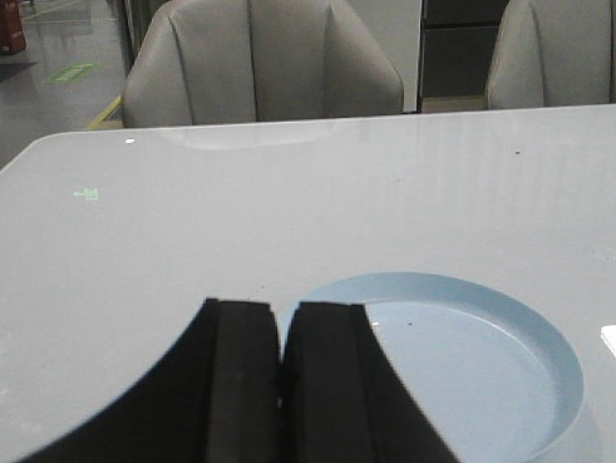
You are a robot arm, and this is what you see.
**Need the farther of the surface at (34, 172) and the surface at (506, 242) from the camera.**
surface at (34, 172)

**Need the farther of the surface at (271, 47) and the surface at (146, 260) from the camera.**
surface at (271, 47)

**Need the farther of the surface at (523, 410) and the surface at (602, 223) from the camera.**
surface at (602, 223)

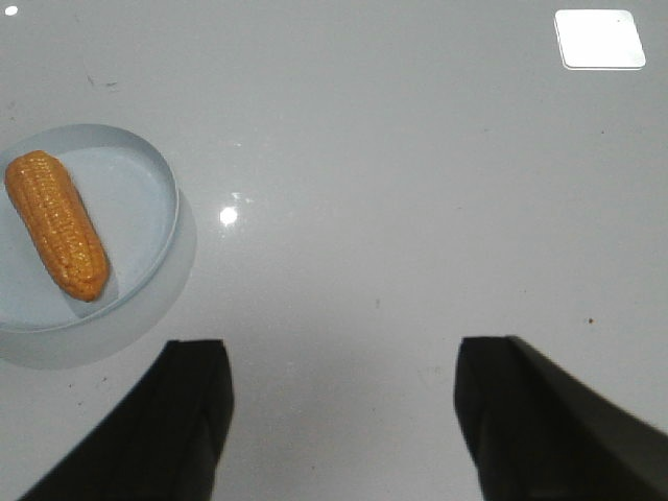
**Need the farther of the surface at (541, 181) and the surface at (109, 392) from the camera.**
surface at (541, 181)

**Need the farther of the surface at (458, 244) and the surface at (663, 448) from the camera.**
surface at (458, 244)

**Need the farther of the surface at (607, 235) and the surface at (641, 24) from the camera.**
surface at (641, 24)

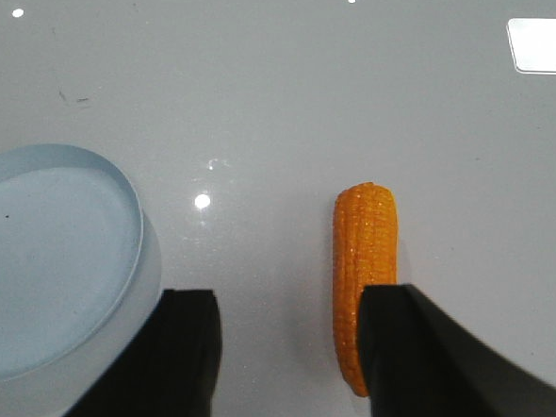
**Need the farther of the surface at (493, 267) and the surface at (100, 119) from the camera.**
surface at (100, 119)

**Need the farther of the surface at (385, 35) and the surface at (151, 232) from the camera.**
surface at (385, 35)

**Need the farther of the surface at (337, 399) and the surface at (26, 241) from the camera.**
surface at (26, 241)

